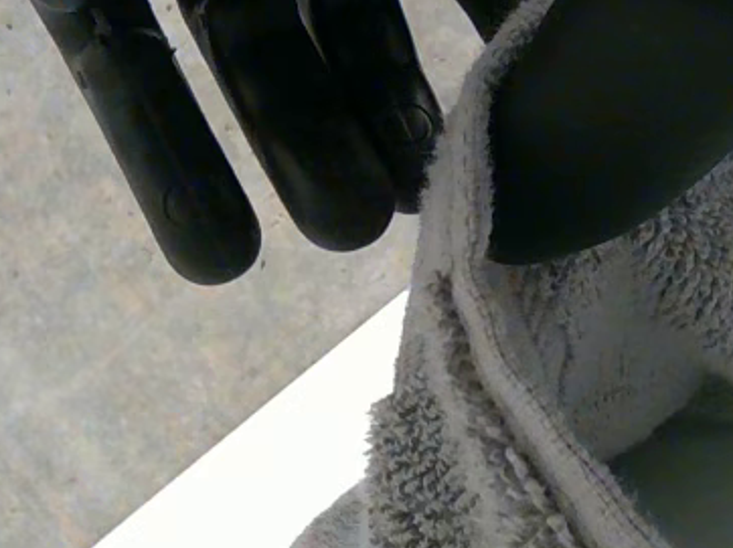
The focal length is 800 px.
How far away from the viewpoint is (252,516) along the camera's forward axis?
542 mm

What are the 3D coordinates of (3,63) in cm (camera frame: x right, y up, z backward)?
(-28.9, 16.9, -65.6)

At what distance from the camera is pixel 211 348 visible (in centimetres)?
71.5

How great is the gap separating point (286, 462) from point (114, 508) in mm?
218

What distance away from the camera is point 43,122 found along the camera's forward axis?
2.186 ft

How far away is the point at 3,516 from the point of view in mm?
696

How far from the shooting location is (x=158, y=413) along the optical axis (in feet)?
2.337

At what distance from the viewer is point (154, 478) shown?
71.7cm

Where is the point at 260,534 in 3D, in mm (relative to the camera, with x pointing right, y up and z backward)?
(-66, -164, -510)

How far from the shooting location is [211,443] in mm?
723

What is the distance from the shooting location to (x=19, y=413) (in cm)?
68.9

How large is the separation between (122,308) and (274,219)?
0.149m

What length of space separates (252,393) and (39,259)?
21.0cm

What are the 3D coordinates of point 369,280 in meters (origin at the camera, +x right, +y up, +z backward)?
(0.004, -0.005, -0.738)

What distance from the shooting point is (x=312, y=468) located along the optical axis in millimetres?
542

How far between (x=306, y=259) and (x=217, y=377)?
13.0cm

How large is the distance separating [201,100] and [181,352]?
22.0 cm

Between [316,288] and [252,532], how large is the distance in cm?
26.0
